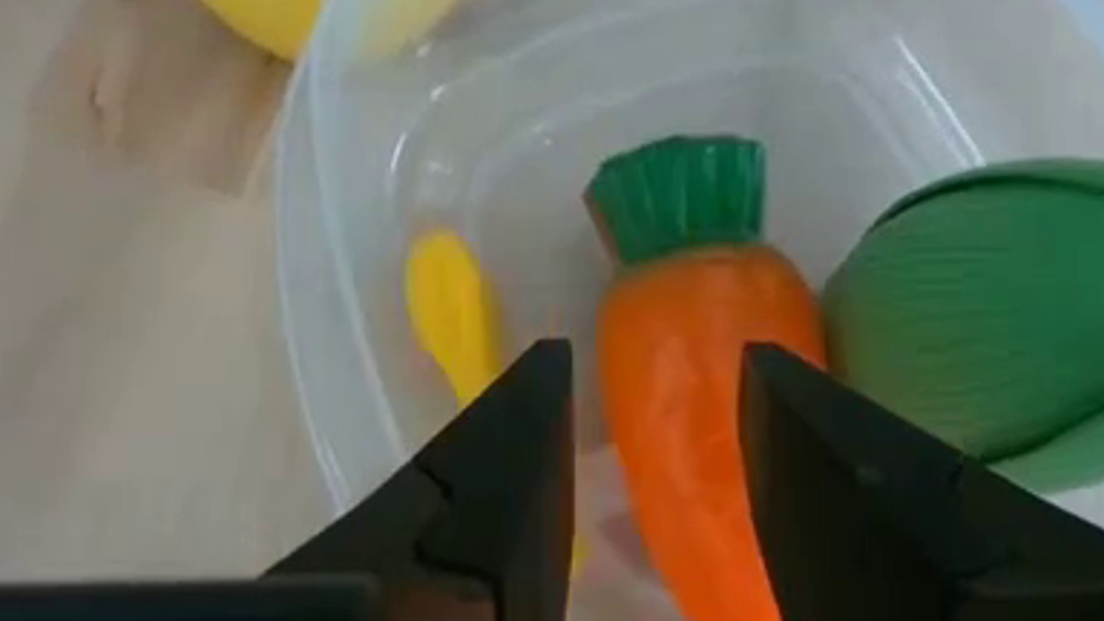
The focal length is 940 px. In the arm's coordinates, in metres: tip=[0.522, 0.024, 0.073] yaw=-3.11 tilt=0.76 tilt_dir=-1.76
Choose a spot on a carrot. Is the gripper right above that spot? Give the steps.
Carrot: pixel (700, 424)
Going straight down, the gripper lands at: (564, 461)
Offset right in the picture ≈ 0.016 m
Offset up in the picture ≈ 0.002 m
Picture right, in the arm's axes = (cos(yaw), sin(yaw)) = (cos(-3.11), sin(-3.11)) = (-1.000, -0.032)
Picture up, in the arm's axes = (-sin(yaw), cos(yaw)) = (0.032, -1.000)
Move = offset right · picture right + offset up · picture up = 0.016 · (-1.000, -0.032) + 0.002 · (0.032, -1.000) = (-0.016, -0.003) m
New position = tip + move = (0.522, 0.024) + (-0.016, -0.003) = (0.506, 0.021) m
Distance to move = √((-0.016)² + (-0.003)²) = 0.016 m
Lined up (within 0.02 m)? 0.016 < 0.02, so yes
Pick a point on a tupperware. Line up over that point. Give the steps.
Tupperware: pixel (829, 81)
Going straight down, the gripper lands at: (564, 461)
Offset right in the picture ≈ 0.061 m
Offset up in the picture ≈ 0.088 m
Picture right, in the arm's axes = (cos(yaw), sin(yaw)) = (cos(-3.11), sin(-3.11)) = (-1.000, -0.032)
Picture up, in the arm's axes = (-sin(yaw), cos(yaw)) = (0.032, -1.000)
Move = offset right · picture right + offset up · picture up = 0.061 · (-1.000, -0.032) + 0.088 · (0.032, -1.000) = (-0.058, -0.090) m
New position = tip + move = (0.522, 0.024) + (-0.058, -0.090) = (0.464, -0.066) m
Distance to move = √((-0.058)² + (-0.090)²) = 0.107 m
Lined up before the move (within 0.02 m)? 0.107 ≥ 0.02, so no
